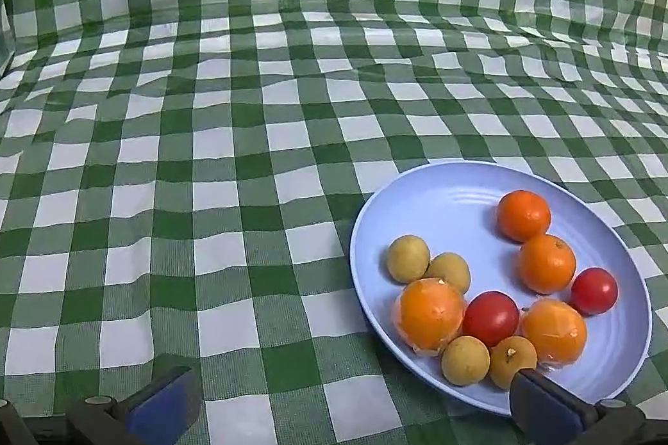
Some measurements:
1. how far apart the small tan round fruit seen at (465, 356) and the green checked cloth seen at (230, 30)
Approximately 17.4 in
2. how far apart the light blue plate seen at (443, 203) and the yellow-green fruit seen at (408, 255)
Approximately 2.9 in
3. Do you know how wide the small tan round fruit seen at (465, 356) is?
Approximately 1.0 in
